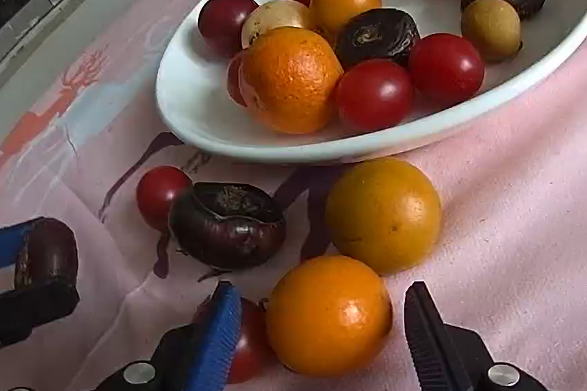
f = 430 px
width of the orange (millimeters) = 36
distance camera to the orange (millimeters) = 108
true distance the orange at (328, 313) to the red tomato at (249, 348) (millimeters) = 36
